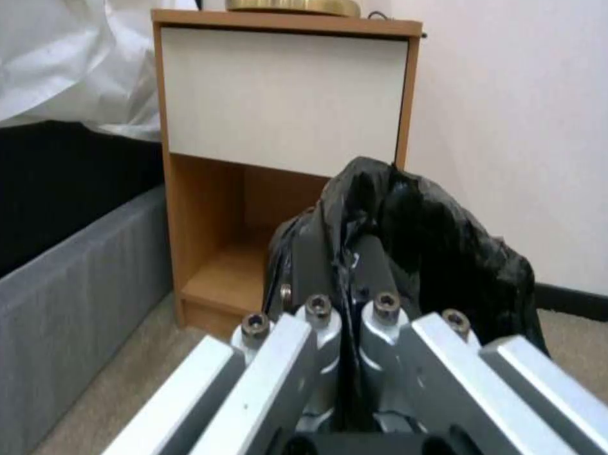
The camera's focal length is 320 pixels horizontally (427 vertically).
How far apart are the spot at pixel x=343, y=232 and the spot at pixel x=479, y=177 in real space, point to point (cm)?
72.6 centimeters
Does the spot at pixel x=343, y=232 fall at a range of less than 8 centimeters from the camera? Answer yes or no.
No
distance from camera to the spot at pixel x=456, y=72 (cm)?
68.2 centimeters
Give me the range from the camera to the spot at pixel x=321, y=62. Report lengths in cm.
42.7 centimeters
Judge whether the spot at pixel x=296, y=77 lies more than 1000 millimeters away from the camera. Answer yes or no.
No
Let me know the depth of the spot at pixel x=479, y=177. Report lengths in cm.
72.7 centimeters
